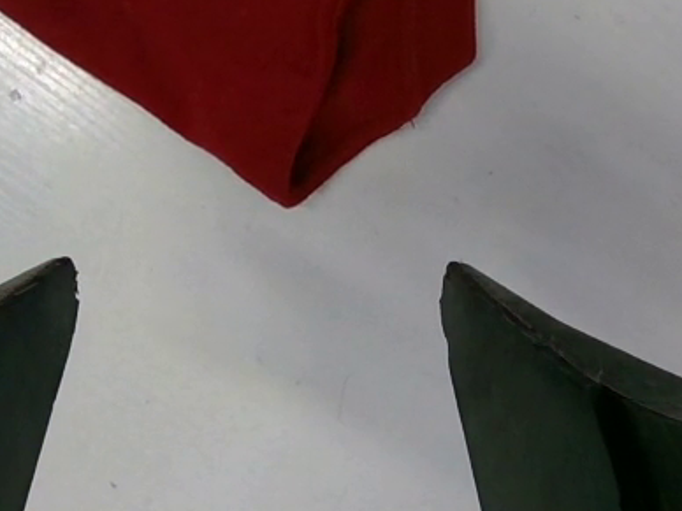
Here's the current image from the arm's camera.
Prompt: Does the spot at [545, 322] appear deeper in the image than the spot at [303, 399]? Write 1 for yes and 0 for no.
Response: 0

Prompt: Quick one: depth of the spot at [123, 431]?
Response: 285 millimeters

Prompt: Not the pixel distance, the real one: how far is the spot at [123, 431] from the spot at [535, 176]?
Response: 190 millimeters

